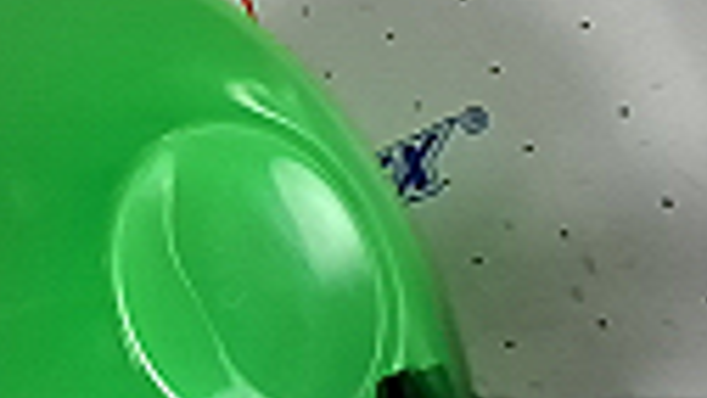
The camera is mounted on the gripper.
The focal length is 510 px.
* **point [70, 25] observed depth:** 112 mm
* **distant one of point [317, 64], point [670, 8]:** Point [317, 64]
* **closer to camera (point [103, 19] vs point [64, 109]):** Point [103, 19]
* **estimated depth of point [580, 25]:** 127 mm
* **camera range to point [227, 70]:** 120 mm
* **point [670, 8] → point [103, 19] length:** 131 mm
* **distance from point [580, 25] to point [70, 25]:** 122 mm
